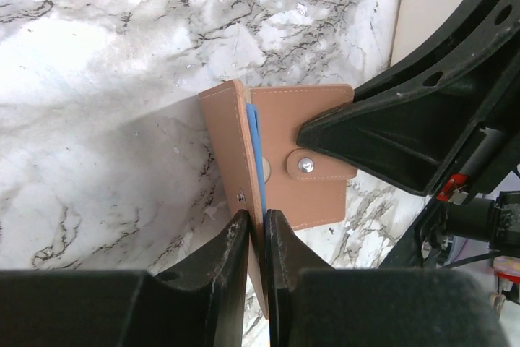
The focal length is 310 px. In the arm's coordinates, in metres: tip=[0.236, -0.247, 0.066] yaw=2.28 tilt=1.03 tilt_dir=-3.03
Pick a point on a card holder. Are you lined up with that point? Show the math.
Card holder: at (305, 196)
Spot straight below the gripper: (201, 203)
Error right in the image ≈ 0.065 m
Error up in the image ≈ 0.001 m
Image right, in the arm's axes = (cos(yaw), sin(yaw)) = (cos(2.28), sin(2.28)) = (-0.651, 0.759)
Image up, in the arm's axes = (-sin(yaw), cos(yaw)) = (-0.759, -0.651)
Move = error right × image right + error up × image up = 0.065 × (-0.651, 0.759) + 0.001 × (-0.759, -0.651) = (-0.043, 0.049) m
Goal = tip + move = (0.236, -0.247) + (-0.043, 0.049) = (0.193, -0.198) m
Distance to move = √((-0.043)² + 0.049²) = 0.065 m
Lined up (within 0.02 m)? 0.065 ≥ 0.02, so no
